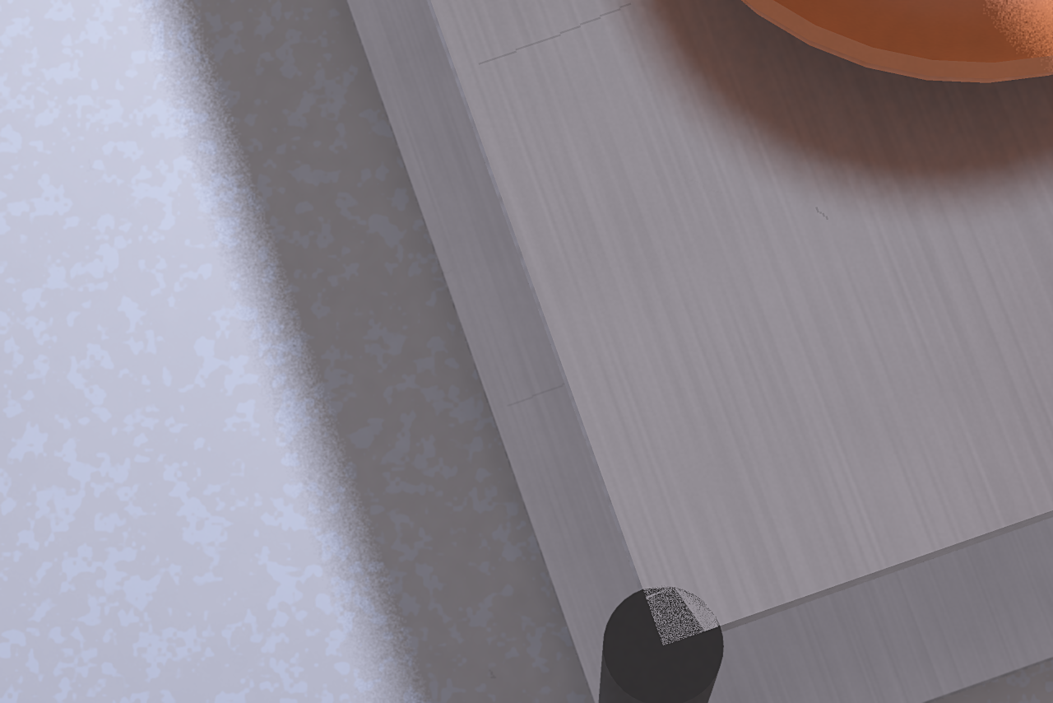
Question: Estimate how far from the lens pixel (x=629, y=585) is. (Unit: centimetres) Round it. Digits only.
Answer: 81

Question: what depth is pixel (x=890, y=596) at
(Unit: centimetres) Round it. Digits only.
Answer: 81

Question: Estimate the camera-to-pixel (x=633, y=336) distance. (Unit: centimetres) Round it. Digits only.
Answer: 54

